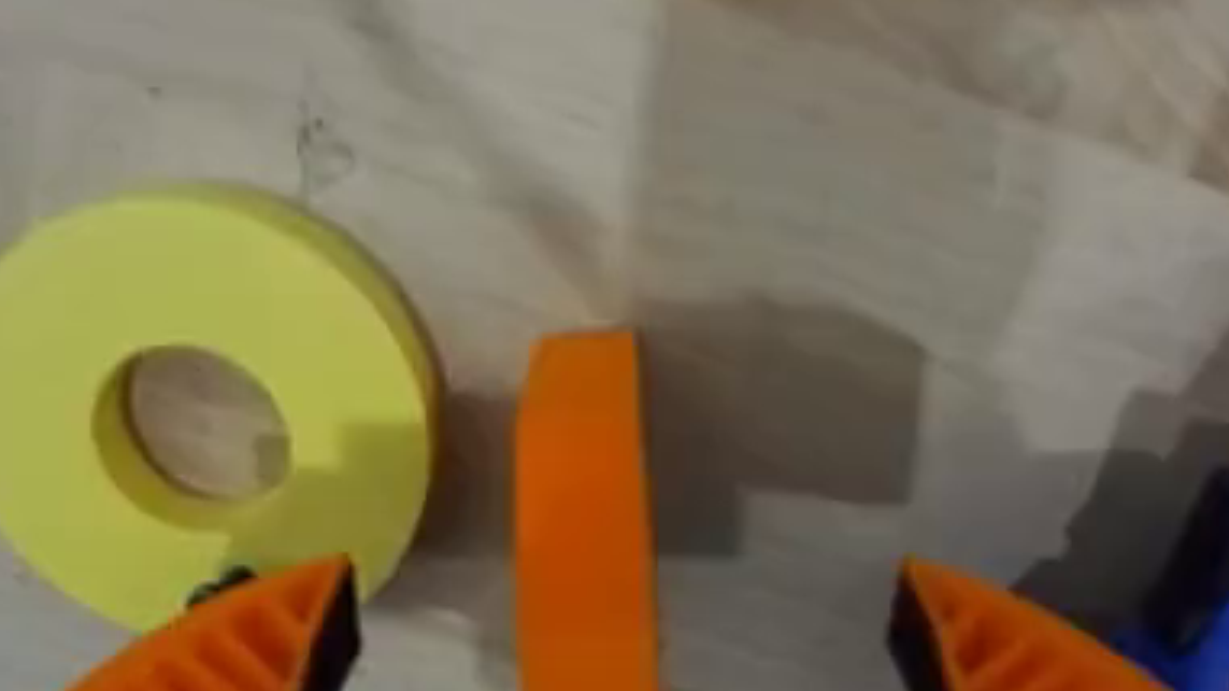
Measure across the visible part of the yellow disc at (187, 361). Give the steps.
Actual size ≈ 7.4 cm
Opposite edges: (160, 190), (221, 573)
Size in the image = √((221 - 160)² + (573 - 190)²) = 388 px
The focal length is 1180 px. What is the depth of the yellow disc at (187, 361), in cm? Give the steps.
Depth = focal length · actual size / size in the image = 1180 · 7.4 / 388 = 22.5 cm
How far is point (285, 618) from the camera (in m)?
0.186
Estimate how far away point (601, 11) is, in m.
0.202
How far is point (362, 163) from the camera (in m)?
0.213
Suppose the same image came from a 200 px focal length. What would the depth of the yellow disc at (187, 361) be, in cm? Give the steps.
Depth = focal length · actual size / size in the image = 200 · 7.4 / 388 = 3.8 cm
